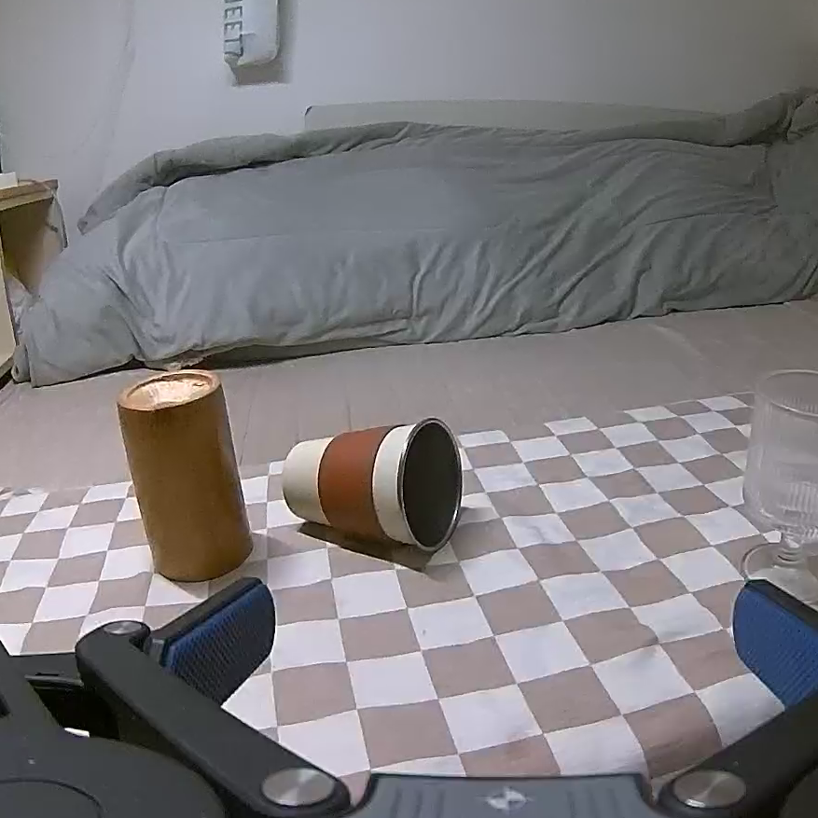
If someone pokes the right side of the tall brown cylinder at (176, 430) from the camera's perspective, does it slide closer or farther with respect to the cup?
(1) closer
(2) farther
2
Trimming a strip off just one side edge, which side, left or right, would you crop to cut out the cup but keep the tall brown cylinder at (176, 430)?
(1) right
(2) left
1
